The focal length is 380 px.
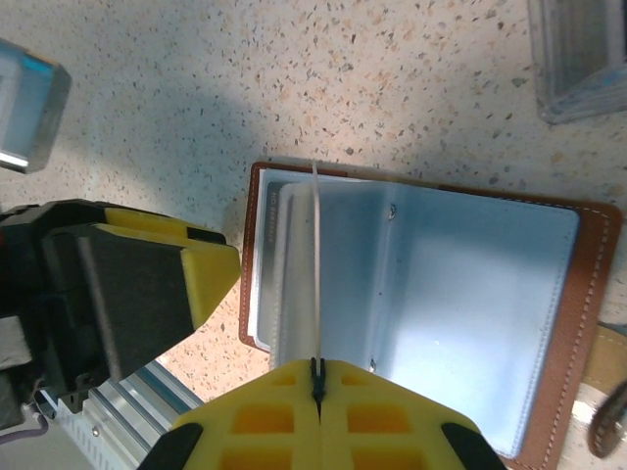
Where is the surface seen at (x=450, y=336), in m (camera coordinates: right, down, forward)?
(0.053, 0.038, 0.149)

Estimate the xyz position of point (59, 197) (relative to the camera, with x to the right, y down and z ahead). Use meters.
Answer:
(-0.236, -0.038, 0.350)

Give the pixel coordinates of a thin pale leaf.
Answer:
(316, 265)

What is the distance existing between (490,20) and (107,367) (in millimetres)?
193

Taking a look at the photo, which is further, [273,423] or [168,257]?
[168,257]

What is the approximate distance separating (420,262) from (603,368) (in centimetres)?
7.0

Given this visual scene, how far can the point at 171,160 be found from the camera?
24.9 cm

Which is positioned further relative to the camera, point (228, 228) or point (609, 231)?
point (228, 228)

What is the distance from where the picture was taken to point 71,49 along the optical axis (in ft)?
1.002

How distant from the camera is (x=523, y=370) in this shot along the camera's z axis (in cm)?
13.7

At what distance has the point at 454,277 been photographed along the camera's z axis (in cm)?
14.5

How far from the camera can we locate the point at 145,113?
0.259 meters

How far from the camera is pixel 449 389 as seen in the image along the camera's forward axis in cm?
15.3

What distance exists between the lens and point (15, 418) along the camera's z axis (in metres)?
0.130

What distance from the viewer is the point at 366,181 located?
6.34 inches

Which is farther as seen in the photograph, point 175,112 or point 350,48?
point 175,112

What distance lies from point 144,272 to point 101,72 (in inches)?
8.56

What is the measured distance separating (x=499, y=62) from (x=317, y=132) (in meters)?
0.081
